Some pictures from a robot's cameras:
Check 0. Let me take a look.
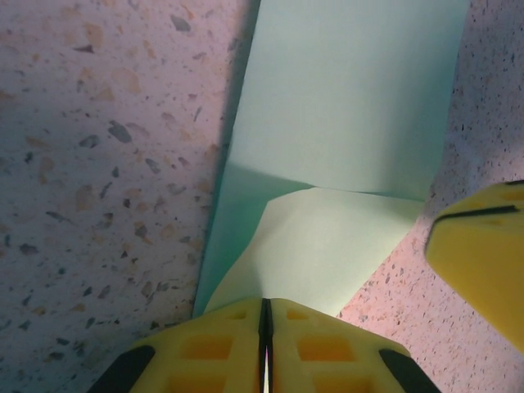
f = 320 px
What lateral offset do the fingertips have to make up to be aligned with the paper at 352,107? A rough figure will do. Right 3 cm.
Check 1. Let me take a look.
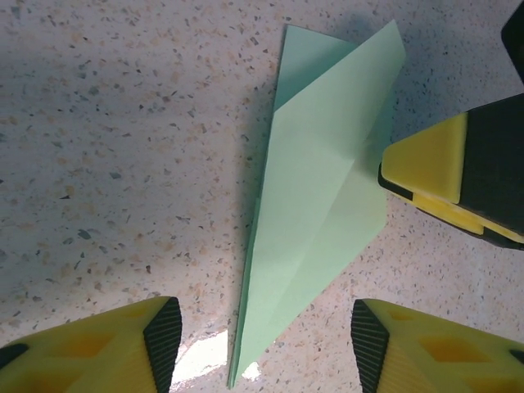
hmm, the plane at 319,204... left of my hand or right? Right.
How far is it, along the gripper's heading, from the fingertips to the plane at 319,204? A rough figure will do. 9 cm.
